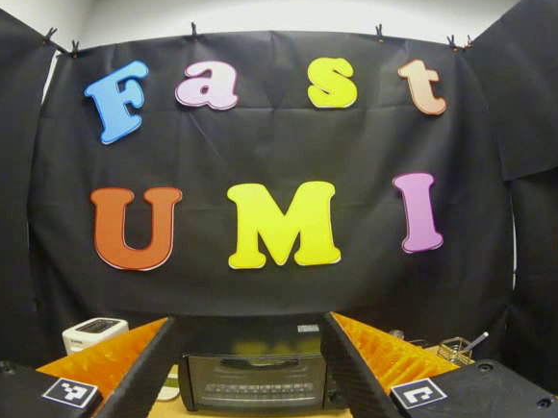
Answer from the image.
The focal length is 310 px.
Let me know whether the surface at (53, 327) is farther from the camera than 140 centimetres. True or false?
false
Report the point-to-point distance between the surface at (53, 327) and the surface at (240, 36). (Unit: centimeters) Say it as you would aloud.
one hundred thirty-nine centimetres
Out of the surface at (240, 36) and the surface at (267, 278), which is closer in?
the surface at (267, 278)
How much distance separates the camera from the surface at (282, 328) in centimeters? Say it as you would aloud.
sixty-six centimetres
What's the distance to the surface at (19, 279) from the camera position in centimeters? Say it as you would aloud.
sixty-eight centimetres
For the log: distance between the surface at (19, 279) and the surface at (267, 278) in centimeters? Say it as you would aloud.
seventy-eight centimetres
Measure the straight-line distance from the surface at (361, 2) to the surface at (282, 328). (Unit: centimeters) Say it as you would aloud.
two hundred fifteen centimetres
